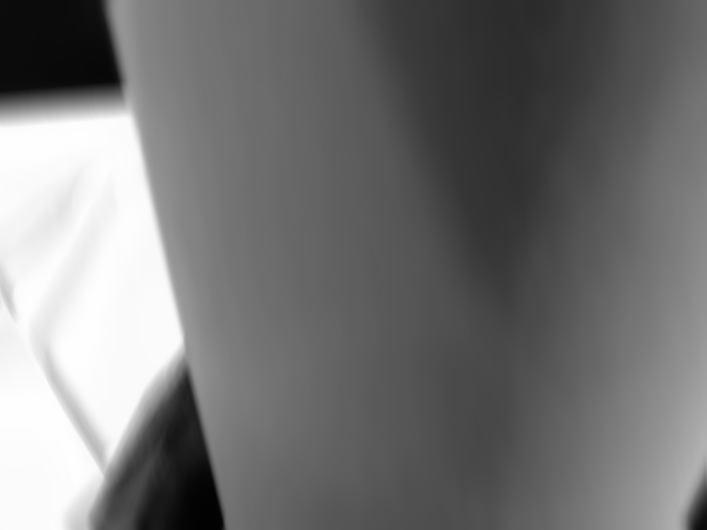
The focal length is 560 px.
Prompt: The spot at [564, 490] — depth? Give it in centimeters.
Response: 6.2 cm

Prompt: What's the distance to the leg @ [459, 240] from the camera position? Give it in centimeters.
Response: 4.8 cm

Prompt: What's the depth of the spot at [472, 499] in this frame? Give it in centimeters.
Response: 6.2 cm

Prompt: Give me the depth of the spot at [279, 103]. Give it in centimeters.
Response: 4.3 cm

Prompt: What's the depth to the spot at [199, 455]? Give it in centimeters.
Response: 6.5 cm

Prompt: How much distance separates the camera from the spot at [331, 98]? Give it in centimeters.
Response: 4.2 cm

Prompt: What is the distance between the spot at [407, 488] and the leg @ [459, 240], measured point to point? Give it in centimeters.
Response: 3.0 cm

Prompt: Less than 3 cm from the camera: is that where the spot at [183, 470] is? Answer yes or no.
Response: No

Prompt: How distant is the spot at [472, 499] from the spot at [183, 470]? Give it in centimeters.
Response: 3.2 cm

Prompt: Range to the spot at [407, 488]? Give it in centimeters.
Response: 6.2 cm

